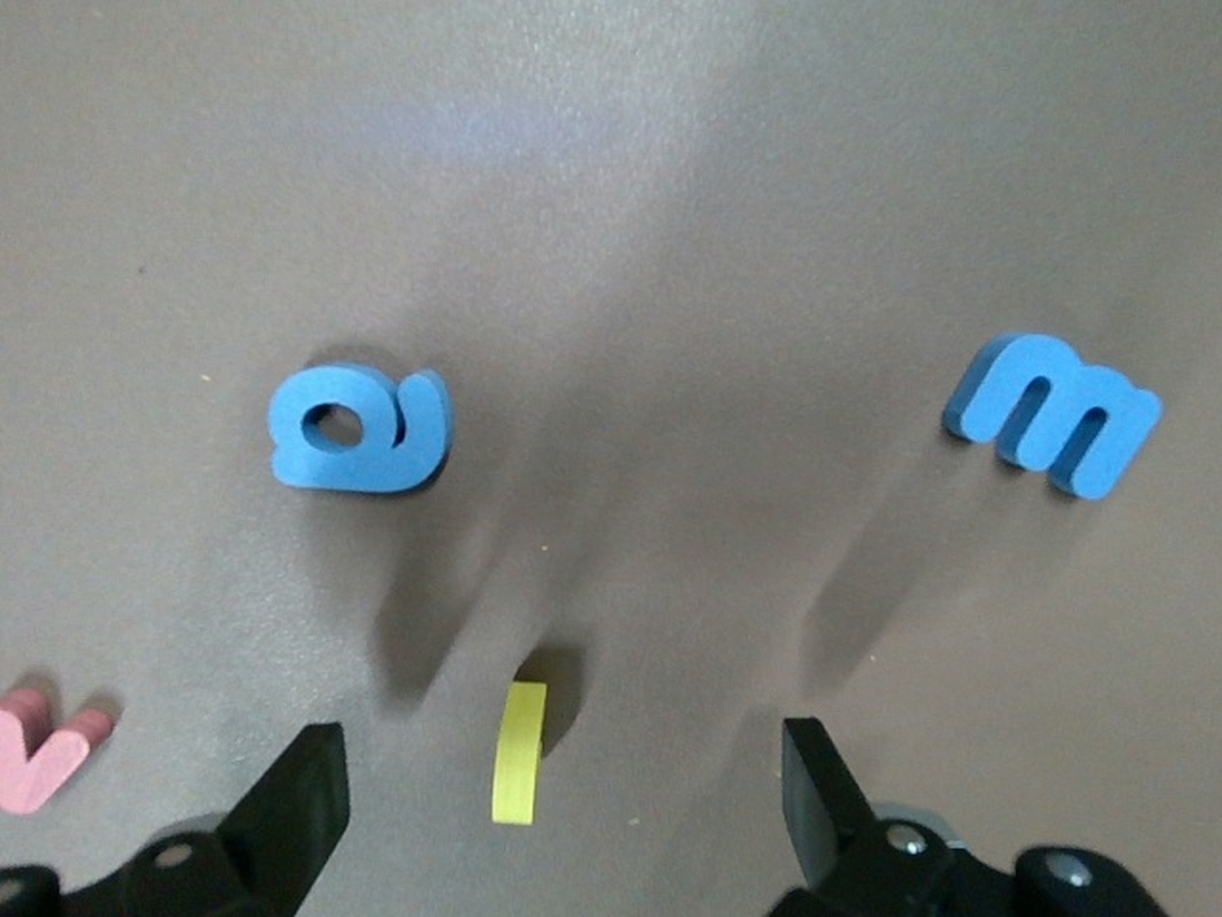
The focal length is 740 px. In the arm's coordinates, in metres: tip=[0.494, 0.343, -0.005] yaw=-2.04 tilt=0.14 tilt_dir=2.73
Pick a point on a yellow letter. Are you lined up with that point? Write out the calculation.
Yellow letter: pixel (518, 749)
Spot straight below the gripper: (566, 728)
Error right in the picture ≈ -0.008 m
Error up in the picture ≈ 0.011 m (measured in the arm's xy plane; from this camera angle, the point appears below the landing spot)
Picture right, in the arm's axes = (cos(yaw), sin(yaw)) = (cos(-2.04), sin(-2.04)) = (-0.452, -0.892)
Picture up, in the arm's axes = (-sin(yaw), cos(yaw)) = (0.892, -0.452)
Move = error right × picture right + error up × picture up = -0.008 × (-0.452, -0.892) + 0.011 × (0.892, -0.452) = (0.013, 0.002) m
New position = tip + move = (0.494, 0.343) + (0.013, 0.002) = (0.507, 0.345) m
Distance to move = √(0.013² + 0.002²) = 0.013 m
Lined up (within 0.02 m)? 0.013 < 0.02, so yes
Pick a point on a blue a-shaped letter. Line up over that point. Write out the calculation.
Blue a-shaped letter: pixel (358, 428)
Spot straight below the gripper: (566, 728)
Error right in the picture ≈ -0.039 m
Error up in the picture ≈ 0.070 m
Picture right, in the arm's axes = (cos(yaw), sin(yaw)) = (cos(-2.04), sin(-2.04)) = (-0.452, -0.892)
Picture up, in the arm's axes = (-sin(yaw), cos(yaw)) = (0.892, -0.452)
Move = error right × picture right + error up × picture up = -0.039 × (-0.452, -0.892) + 0.070 × (0.892, -0.452) = (0.080, 0.003) m
New position = tip + move = (0.494, 0.343) + (0.080, 0.003) = (0.574, 0.346) m
Distance to move = √(0.080² + 0.003²) = 0.080 m
Already lined up (within 0.02 m)? 0.080 ≥ 0.02, so no
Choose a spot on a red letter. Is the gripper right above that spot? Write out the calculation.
Red letter: pixel (41, 749)
Spot straight below the gripper: (566, 728)
Error right in the picture ≈ -0.110 m
Error up in the picture ≈ 0.004 m
Picture right, in the arm's axes = (cos(yaw), sin(yaw)) = (cos(-2.04), sin(-2.04)) = (-0.452, -0.892)
Picture up, in the arm's axes = (-sin(yaw), cos(yaw)) = (0.892, -0.452)
Move = error right × picture right + error up × picture up = -0.110 × (-0.452, -0.892) + 0.004 × (0.892, -0.452) = (0.053, 0.096) m
New position = tip + move = (0.494, 0.343) + (0.053, 0.096) = (0.547, 0.439) m
Distance to move = √(0.053² + 0.096²) = 0.110 m
Lined up (within 0.02 m)? 0.110 ≥ 0.02, so no
